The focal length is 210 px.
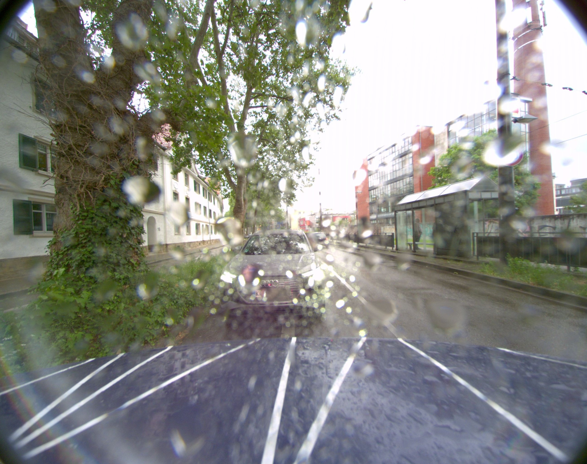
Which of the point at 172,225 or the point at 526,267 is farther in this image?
the point at 172,225

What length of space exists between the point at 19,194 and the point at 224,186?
12565 millimetres

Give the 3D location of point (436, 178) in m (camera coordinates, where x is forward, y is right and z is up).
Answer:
(27.30, 18.85, 7.40)

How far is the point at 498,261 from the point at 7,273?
60.7 feet

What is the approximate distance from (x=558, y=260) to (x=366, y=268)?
5177mm

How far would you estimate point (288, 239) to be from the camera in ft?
16.3

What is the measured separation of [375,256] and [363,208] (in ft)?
126

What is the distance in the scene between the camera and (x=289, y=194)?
735 inches

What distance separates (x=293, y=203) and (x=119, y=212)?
1856cm

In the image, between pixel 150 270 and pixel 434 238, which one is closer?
pixel 150 270

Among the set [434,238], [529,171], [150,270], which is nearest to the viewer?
[150,270]

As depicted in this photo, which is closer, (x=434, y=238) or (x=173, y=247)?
(x=434, y=238)

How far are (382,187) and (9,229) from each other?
160 ft

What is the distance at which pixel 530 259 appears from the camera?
5922mm

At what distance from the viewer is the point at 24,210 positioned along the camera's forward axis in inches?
358

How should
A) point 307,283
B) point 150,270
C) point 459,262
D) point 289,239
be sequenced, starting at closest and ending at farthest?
point 307,283 → point 150,270 → point 289,239 → point 459,262

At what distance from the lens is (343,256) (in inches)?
524

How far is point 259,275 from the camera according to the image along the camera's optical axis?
3332mm

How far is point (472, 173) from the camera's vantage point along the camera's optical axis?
2375cm

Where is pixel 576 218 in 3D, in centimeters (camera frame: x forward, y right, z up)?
(1102, 1508, 86)

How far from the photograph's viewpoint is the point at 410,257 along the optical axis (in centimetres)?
1038

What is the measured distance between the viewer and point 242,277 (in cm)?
324

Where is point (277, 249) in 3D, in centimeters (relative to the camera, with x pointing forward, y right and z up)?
(653, -53, -49)
